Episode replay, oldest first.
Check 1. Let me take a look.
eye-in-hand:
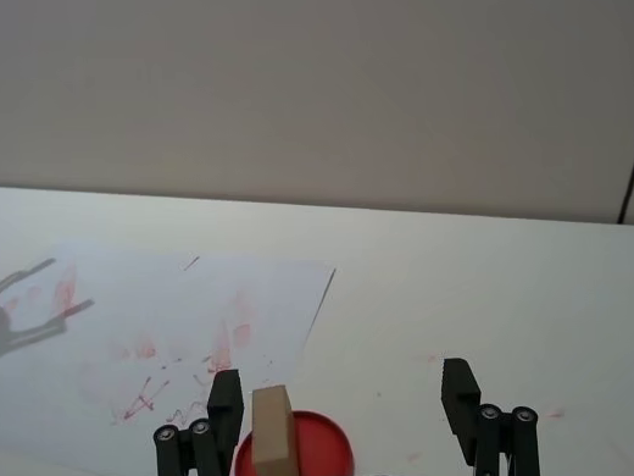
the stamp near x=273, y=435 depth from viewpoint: 23 cm
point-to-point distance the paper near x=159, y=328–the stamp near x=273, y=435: 18 cm
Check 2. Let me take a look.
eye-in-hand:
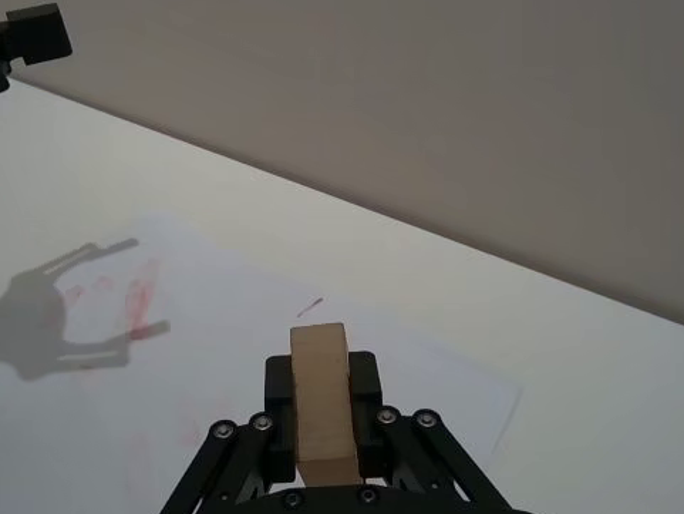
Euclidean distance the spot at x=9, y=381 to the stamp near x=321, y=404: 23 cm
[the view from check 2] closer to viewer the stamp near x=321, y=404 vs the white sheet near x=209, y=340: the stamp
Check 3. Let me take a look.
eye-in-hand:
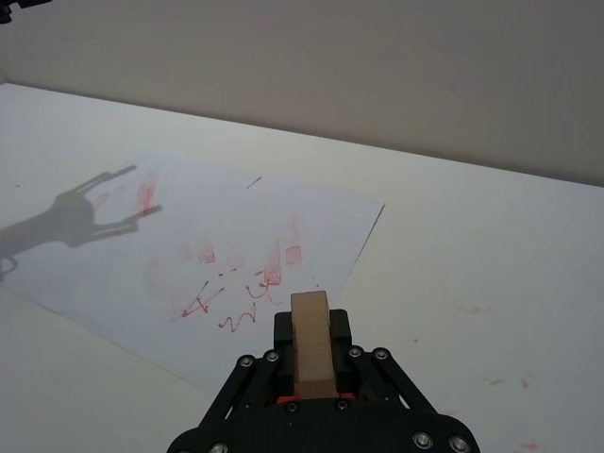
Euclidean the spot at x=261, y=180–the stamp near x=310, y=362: 26 cm
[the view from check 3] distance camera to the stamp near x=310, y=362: 15 cm
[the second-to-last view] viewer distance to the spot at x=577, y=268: 39 cm
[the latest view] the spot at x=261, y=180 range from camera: 39 cm
